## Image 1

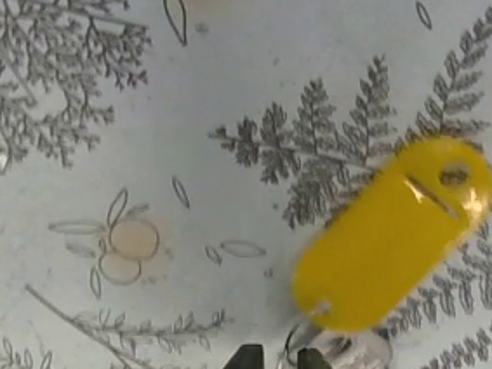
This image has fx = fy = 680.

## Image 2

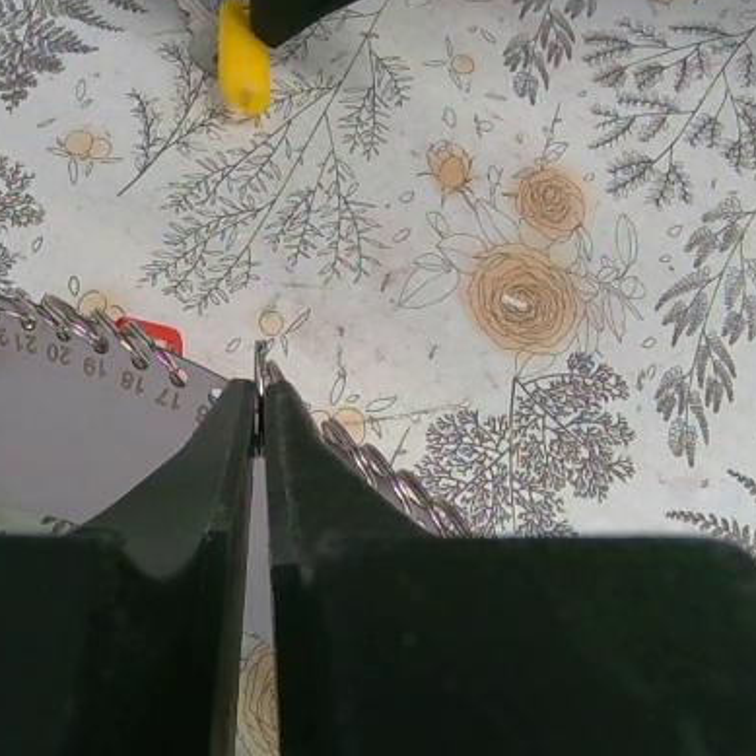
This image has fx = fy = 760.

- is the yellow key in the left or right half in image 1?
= right
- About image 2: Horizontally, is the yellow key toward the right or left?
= left
